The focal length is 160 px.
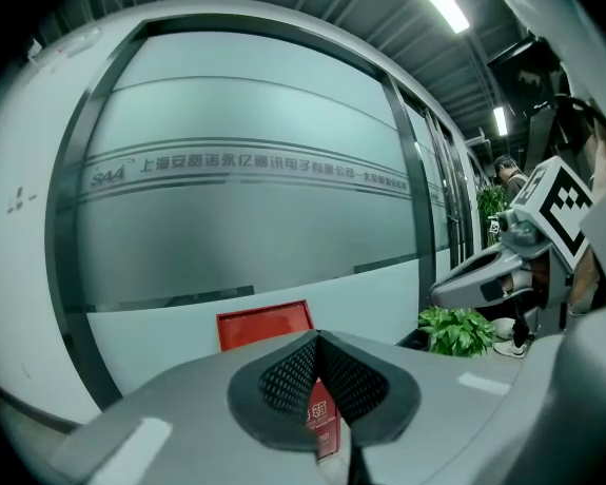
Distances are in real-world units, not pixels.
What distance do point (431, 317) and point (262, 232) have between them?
1.05 metres

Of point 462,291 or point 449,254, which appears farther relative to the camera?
point 449,254

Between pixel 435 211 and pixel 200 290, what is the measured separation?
72.49 inches

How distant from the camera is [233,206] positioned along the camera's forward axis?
0.59 metres

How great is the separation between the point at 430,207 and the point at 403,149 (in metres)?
0.54

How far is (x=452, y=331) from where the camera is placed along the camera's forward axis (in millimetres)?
536

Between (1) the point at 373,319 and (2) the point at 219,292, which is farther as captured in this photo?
(1) the point at 373,319

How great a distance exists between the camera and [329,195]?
0.77 m

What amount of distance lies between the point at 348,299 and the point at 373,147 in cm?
99.1

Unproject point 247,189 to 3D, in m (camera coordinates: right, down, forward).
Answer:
(-0.225, -0.215, 0.615)

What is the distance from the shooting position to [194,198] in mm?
536

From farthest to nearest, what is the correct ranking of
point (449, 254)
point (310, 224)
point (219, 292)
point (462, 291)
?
point (449, 254) → point (310, 224) → point (219, 292) → point (462, 291)

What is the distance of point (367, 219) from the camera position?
2.824 ft

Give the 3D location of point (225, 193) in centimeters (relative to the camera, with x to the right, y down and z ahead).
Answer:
(-30.3, -19.2, 58.2)

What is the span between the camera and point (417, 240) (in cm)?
104.8

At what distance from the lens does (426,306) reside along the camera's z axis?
98.4 cm

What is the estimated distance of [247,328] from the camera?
54.7cm

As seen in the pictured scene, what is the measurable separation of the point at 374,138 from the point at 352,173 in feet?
1.35

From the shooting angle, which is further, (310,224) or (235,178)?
(310,224)

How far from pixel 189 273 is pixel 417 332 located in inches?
61.56

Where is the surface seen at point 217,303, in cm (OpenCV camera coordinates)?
(-32.9, 22.7, 54.9)

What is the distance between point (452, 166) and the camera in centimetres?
152.2

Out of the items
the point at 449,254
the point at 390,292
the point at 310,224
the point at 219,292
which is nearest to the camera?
the point at 219,292
